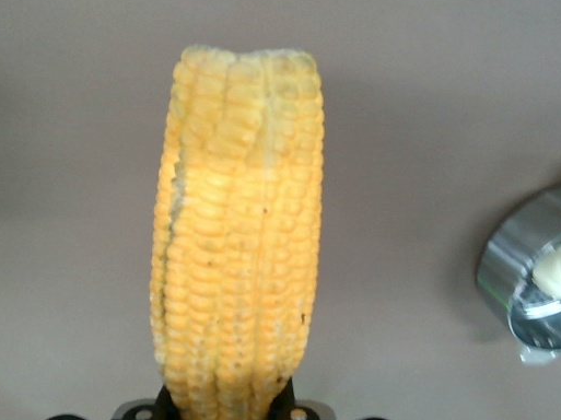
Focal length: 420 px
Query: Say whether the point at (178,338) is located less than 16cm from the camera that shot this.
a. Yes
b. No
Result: a
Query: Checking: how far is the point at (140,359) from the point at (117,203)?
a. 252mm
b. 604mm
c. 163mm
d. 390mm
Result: a
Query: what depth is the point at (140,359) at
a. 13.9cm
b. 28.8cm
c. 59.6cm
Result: c
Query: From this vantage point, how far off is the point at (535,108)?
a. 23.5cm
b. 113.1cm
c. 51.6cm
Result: c
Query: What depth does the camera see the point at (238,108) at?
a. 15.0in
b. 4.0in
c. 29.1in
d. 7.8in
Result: b
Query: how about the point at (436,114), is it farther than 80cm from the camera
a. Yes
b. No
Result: b
